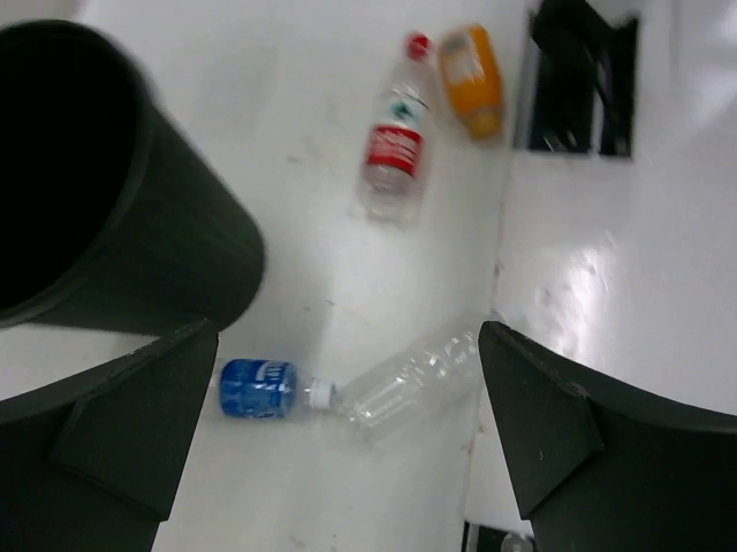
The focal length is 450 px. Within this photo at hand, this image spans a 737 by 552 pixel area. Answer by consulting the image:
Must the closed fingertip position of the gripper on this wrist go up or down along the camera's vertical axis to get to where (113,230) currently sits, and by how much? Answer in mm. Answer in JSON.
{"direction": "up", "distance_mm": 49}

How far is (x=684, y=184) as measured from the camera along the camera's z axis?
0.480 m

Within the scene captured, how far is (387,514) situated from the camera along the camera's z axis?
456 mm

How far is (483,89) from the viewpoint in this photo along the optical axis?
494 millimetres

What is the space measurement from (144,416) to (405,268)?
42.8cm

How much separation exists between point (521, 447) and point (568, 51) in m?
0.468

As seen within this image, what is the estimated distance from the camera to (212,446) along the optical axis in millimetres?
502

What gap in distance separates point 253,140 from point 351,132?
0.132 m

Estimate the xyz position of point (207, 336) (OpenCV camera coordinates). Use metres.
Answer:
(-0.050, 0.017, 0.138)

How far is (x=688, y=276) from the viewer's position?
0.458 meters

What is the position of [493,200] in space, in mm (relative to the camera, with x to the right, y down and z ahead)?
(140, -94, 515)

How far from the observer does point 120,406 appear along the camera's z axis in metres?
0.088

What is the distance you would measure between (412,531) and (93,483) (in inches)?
17.19

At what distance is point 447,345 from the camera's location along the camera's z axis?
0.485 m

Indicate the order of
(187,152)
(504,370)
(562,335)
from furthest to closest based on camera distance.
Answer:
(562,335), (187,152), (504,370)

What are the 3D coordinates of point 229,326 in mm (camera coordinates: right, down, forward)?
(-168, 52, 532)

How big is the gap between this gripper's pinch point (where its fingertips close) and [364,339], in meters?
0.356

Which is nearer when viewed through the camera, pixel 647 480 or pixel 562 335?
pixel 647 480

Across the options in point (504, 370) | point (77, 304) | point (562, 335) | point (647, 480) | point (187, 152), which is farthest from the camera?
point (562, 335)

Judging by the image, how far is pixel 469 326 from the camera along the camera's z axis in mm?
486

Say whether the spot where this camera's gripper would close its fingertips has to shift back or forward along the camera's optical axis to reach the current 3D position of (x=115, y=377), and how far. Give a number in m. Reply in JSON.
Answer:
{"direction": "back", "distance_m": 0.058}

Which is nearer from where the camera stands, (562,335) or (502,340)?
(502,340)

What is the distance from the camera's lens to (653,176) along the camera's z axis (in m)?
0.488

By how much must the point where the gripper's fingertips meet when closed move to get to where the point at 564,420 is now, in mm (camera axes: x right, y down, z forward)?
(45, 12, -58)

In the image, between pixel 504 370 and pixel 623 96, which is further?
pixel 623 96

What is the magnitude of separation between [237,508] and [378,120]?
453 mm
